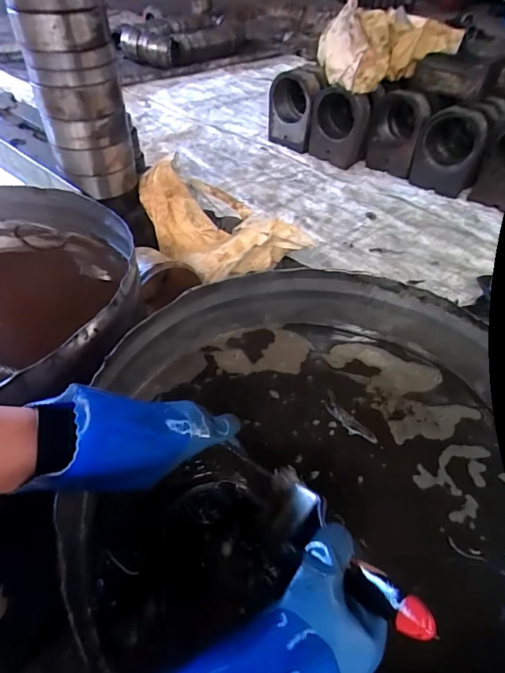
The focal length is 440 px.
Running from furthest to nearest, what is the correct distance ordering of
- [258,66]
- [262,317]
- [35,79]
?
1. [258,66]
2. [35,79]
3. [262,317]

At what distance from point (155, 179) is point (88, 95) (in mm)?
216

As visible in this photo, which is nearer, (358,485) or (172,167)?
(358,485)

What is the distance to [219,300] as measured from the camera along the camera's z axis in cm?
58.7

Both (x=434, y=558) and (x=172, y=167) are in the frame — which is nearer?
(x=434, y=558)

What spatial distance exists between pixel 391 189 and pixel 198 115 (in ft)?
2.760

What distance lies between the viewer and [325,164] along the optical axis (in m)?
1.556

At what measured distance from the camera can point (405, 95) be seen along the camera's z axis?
4.593 feet

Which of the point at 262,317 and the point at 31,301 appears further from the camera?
the point at 31,301

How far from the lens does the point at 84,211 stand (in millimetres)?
741

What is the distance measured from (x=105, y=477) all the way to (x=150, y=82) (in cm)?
204.1

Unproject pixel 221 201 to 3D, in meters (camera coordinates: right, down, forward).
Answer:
(-0.082, -0.359, 1.158)

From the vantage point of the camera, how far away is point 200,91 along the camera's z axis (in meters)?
1.830

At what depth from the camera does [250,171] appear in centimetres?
147.2

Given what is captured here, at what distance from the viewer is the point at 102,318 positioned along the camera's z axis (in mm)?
526

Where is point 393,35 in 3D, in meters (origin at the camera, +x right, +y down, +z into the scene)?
(0.457, -0.976, 1.413)

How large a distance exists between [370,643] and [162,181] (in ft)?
3.171

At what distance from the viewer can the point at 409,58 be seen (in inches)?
56.15

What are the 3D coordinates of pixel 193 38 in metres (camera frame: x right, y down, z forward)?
(-0.275, -1.390, 2.031)

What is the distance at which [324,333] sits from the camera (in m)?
0.656

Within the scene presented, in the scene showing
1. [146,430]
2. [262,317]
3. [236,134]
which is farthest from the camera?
[236,134]

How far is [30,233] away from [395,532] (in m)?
0.728

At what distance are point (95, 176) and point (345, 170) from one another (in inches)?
36.60
